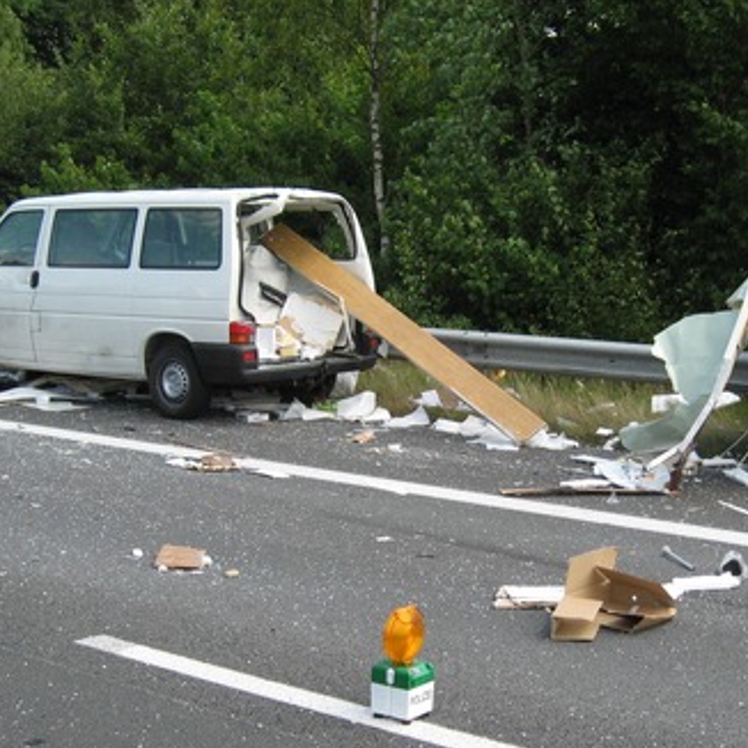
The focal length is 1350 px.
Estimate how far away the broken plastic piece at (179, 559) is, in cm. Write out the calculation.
Edges: (154, 557), (211, 559)
Real size ≈ 28.5 cm
Size in the image = √((211 - 154)² + (559 - 557)²) = 57 px
Distance from the camera = focal length · real size / size in the image = 1350 · 28.5 / 57 = 675.0 cm
